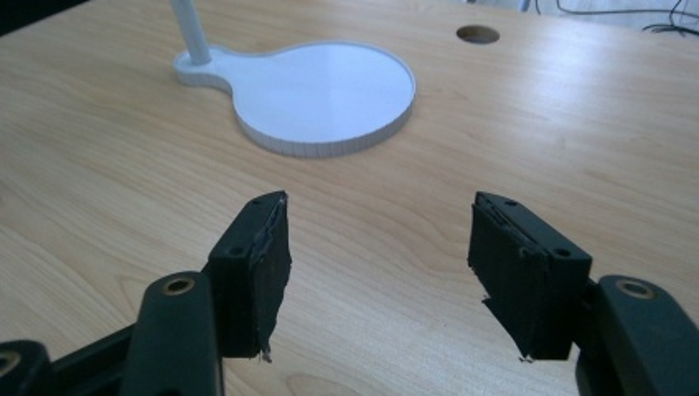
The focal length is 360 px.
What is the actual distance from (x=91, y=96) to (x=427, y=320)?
0.388 m

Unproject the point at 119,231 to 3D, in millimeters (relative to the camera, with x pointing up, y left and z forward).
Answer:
(-24, 161, 249)

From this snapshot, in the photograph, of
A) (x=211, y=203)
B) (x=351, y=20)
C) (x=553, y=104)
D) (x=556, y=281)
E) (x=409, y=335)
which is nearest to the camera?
(x=556, y=281)

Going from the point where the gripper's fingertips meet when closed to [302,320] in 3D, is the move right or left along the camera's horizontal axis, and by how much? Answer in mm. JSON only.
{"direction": "left", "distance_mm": 35}

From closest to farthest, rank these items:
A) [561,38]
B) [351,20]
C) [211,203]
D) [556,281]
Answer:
[556,281] < [211,203] < [561,38] < [351,20]

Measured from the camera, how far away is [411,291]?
0.213 metres

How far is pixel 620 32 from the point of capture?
404 millimetres

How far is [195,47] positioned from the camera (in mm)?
357

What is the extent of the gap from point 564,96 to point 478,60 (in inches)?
3.66

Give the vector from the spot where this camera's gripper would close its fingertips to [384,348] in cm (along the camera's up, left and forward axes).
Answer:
(-7.5, -1.1, 8.0)

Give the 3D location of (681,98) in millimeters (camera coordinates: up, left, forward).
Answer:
(90, -302, 323)

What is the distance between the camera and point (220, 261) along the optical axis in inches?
2.67

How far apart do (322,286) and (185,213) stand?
0.386 ft

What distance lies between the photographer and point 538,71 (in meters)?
0.358

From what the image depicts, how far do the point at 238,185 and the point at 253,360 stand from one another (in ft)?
0.429

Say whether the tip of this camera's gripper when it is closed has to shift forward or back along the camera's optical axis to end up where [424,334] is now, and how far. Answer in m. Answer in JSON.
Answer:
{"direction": "forward", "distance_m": 0.084}

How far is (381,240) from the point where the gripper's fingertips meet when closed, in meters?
0.127

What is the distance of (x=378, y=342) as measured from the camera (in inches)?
7.65

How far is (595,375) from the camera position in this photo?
64mm

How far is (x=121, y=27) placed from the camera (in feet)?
1.531

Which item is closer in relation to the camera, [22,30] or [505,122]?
[505,122]

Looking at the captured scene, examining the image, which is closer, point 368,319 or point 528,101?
point 368,319

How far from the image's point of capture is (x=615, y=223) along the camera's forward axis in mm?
239

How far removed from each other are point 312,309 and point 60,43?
0.486 metres

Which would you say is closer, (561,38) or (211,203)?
(211,203)

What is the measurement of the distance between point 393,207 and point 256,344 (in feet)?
0.622

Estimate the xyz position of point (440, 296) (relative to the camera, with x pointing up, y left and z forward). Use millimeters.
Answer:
(-58, -54, 210)
